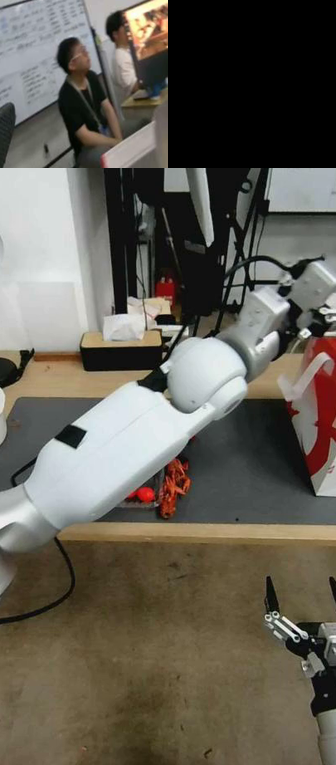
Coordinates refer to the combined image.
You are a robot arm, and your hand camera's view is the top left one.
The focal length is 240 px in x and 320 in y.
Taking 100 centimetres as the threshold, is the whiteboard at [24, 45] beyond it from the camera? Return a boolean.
true
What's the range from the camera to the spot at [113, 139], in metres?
1.783
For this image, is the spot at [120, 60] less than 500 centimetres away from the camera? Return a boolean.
true
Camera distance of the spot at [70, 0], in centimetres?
286.3
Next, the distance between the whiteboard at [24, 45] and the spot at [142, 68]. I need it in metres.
1.483
